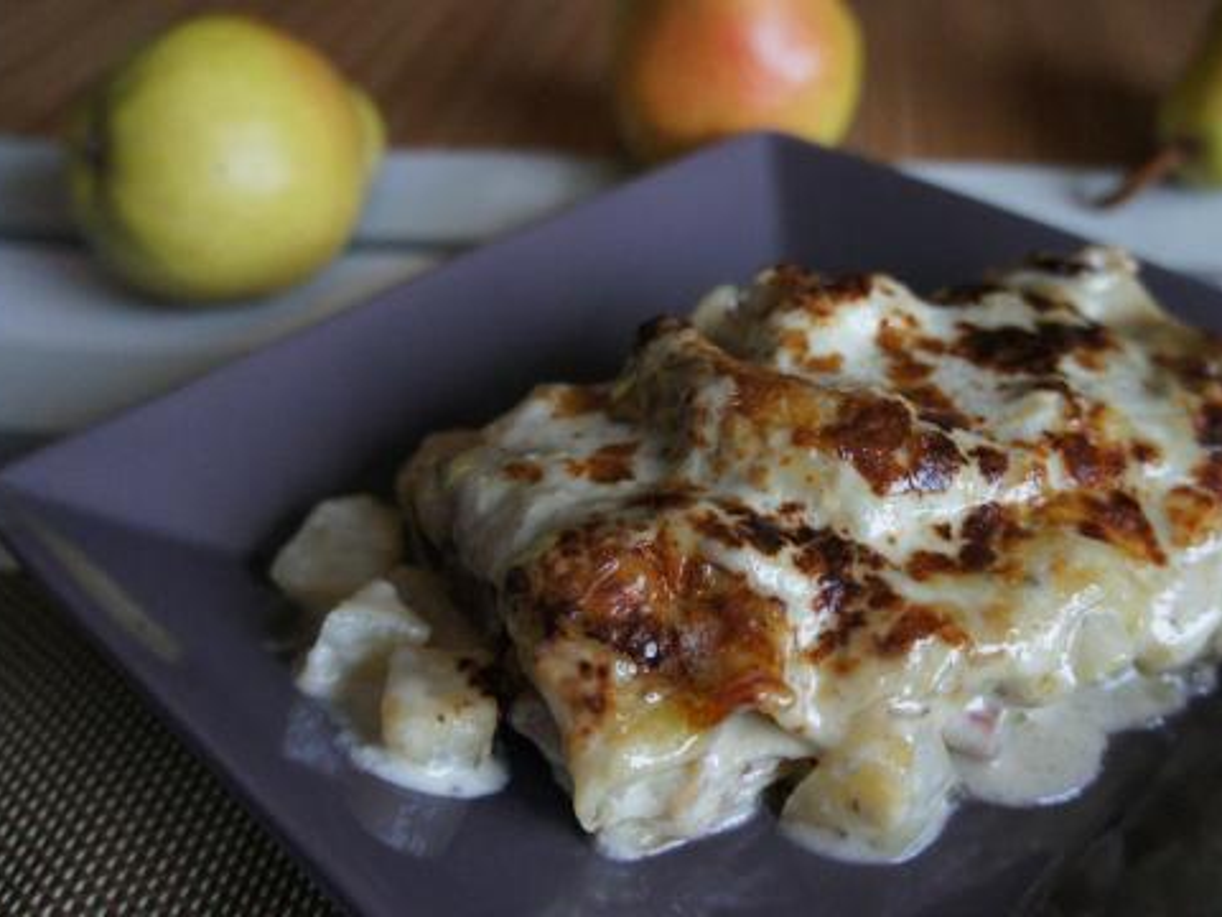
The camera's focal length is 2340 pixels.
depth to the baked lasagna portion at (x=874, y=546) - 38 cm
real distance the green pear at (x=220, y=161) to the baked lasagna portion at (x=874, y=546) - 18 cm
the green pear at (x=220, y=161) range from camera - 48 cm
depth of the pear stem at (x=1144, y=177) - 57 cm
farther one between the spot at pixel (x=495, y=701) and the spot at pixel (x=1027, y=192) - The spot at pixel (x=1027, y=192)
